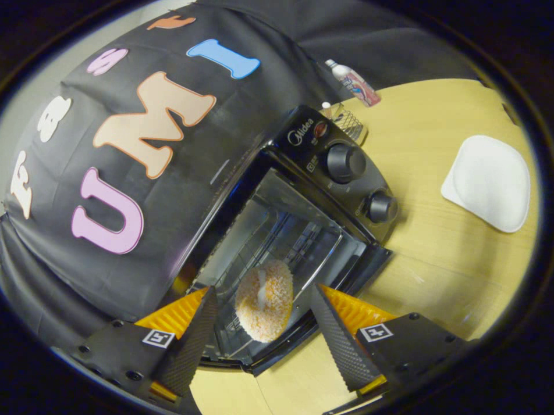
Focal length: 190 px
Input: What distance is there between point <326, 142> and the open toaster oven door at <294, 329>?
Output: 0.232 m
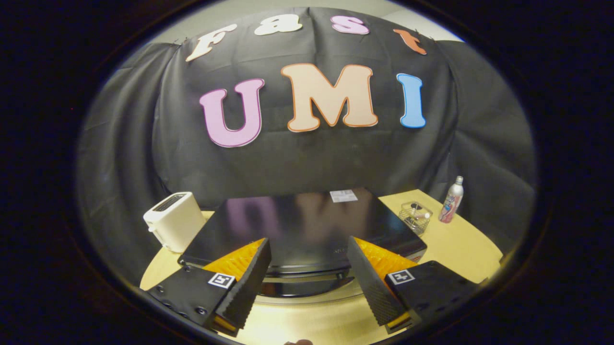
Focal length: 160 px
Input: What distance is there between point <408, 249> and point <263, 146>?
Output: 0.569 m
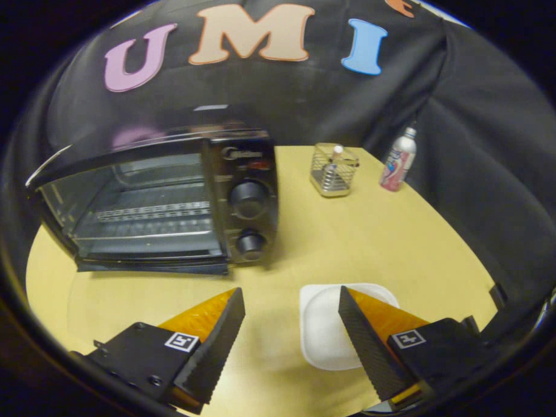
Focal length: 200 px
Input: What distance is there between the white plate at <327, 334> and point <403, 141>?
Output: 0.475 m
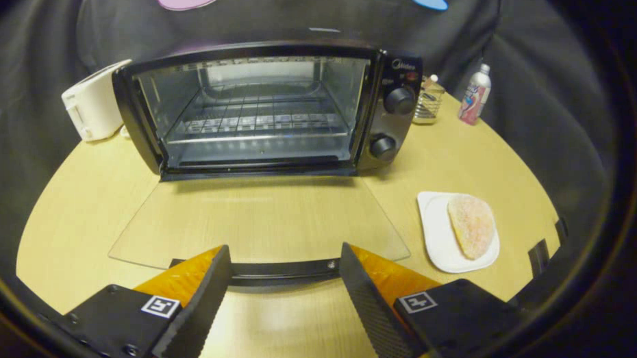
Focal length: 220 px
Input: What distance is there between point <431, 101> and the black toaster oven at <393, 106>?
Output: 0.281 m
